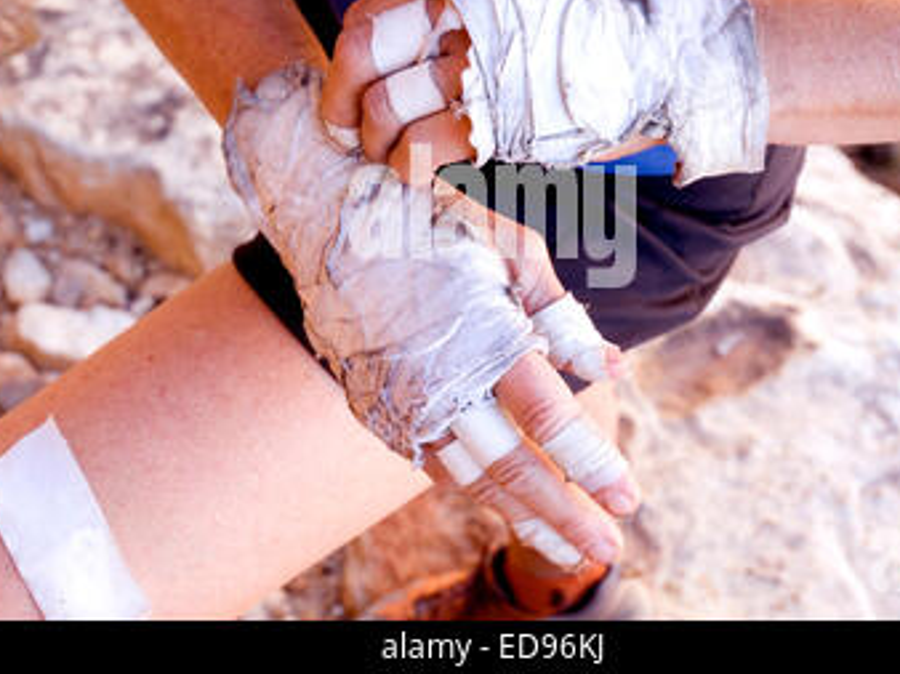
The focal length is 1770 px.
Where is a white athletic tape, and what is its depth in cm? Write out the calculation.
Position in the image: (376, 270)
Edges: (243, 89), (472, 403)
Apparent size = √((472 − 243)² + (403 − 89)²) = 389 px
Actual size ≈ 14.8 cm
Depth = focal length × actual size / apparent size = 1770 × 14.8 / 389 = 67.3 cm
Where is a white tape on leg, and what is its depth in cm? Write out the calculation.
Position in the image: (57, 531)
Edges: (9, 451), (110, 619)
Apparent size = √((110 − 9)² + (619 − 451)²) = 196 px
Actual size ≈ 7.9 cm
Depth = focal length × actual size / apparent size = 1770 × 7.9 / 196 = 71.3 cm
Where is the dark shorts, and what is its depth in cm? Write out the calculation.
Position in the image: (587, 225)
Edges: (240, 246), (762, 235)
Apparent size = √((762 − 240)² + (246 − 235)²) = 522 px
Actual size ≈ 22.4 cm
Depth = focal length × actual size / apparent size = 1770 × 22.4 / 522 = 76.0 cm
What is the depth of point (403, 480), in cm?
76.1
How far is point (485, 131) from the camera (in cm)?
62.8
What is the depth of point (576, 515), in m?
0.668
